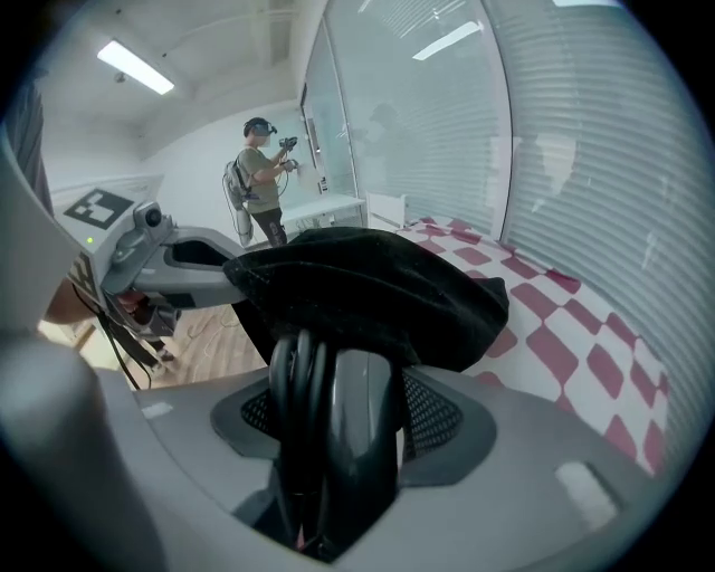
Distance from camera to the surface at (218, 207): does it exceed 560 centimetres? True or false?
false

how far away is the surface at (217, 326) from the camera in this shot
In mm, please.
about 1365 millimetres

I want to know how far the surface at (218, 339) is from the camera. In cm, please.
about 123.0 centimetres

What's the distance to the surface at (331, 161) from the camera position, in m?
about 1.559 metres

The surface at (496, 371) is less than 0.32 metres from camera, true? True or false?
true

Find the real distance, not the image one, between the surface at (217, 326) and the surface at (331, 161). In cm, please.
about 205.3 centimetres

